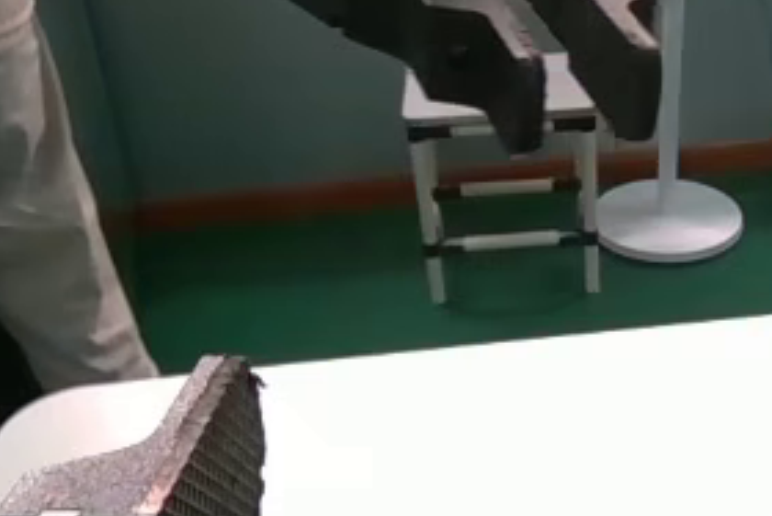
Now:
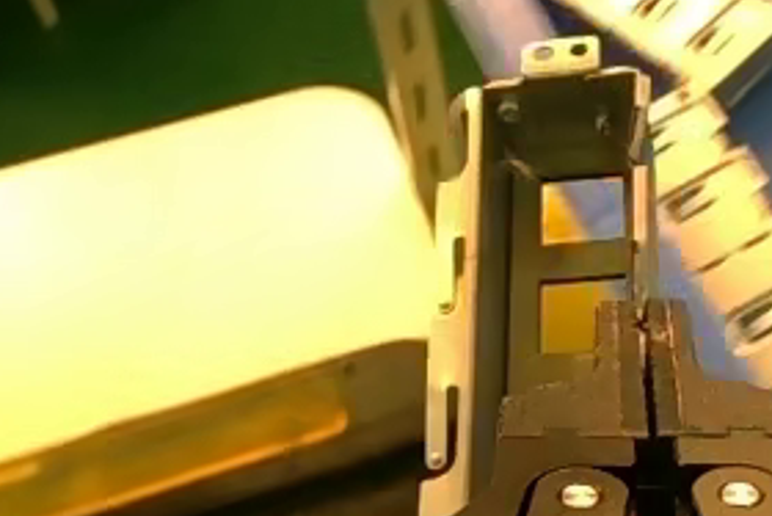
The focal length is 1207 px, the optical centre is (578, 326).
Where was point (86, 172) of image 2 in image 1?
[637, 345]
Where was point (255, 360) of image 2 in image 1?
out of view
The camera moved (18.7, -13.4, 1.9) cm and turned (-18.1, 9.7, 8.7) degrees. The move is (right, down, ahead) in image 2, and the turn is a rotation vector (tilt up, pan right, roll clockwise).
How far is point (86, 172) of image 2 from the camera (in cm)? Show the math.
Same point in image 1: (637, 345)
Lens distortion: small
Corrected for the turn = (637, 345) rotated by (18.1, -9.7, -8.7) degrees = (401, -42)
Shift in x = 401 − 86 = 315 px
Pixels from centre = 401 − 578 = -177 px
Depth = (focal length × move right − pixels from centre × move ahead) / shift = (1207 × 18.7 − (-177) × 1.9) / 315 = (22570.9 − (-336.3)) / 315 = 22907.2 / 315 = 72.7 cm
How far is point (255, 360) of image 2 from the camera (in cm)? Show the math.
Same point in image 1: out of view, so can't triangulate
Depth ≈ 63.3 cm
